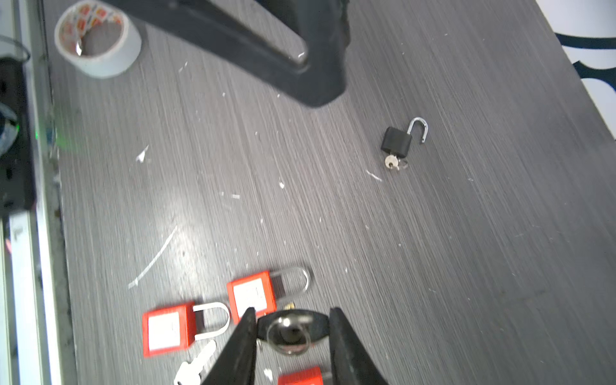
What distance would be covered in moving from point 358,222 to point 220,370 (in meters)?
0.224

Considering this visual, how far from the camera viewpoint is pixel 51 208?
0.261 meters

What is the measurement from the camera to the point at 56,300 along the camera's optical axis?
240mm

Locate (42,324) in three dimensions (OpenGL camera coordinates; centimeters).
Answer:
(-27.5, -13.4, -23.4)

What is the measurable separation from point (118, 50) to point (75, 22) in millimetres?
81

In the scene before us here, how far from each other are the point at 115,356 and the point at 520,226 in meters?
0.490

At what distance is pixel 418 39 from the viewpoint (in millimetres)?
313

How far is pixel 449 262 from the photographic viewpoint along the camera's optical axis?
0.841ft

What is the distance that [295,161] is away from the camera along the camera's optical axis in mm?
275

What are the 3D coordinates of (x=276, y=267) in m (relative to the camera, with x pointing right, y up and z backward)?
(-0.021, -0.080, -0.250)

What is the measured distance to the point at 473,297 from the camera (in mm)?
250

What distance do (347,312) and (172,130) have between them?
0.987 feet

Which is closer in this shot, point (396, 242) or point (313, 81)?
point (313, 81)

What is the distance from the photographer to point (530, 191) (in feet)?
0.902

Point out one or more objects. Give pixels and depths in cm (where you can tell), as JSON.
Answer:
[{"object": "metal ring", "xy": [289, 328]}, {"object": "black padlock", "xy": [395, 141], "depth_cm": 27.0}, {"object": "small silver key", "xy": [390, 162], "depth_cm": 27.1}]

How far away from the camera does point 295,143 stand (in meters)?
0.280

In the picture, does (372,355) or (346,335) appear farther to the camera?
(372,355)
